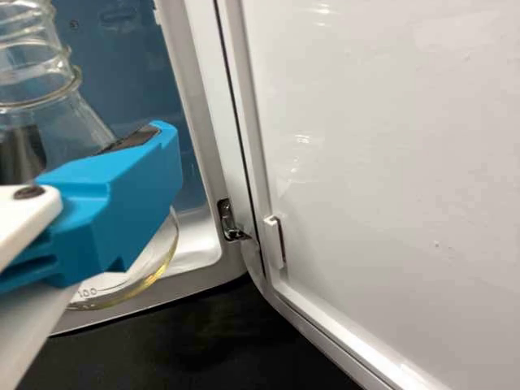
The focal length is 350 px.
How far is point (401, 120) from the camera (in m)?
0.118
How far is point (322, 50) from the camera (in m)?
0.132
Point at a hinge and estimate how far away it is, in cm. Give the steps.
Location: (231, 231)
Endpoints: (218, 203), (239, 240)
Apparent size = sqrt((239 - 218)^2 + (240 - 203)^2) = 43 px
Real size: about 2.9 cm
Depth = focal length * real size / apparent size = 350 * 2.9 / 43 = 23.6 cm
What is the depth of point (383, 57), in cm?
11.3
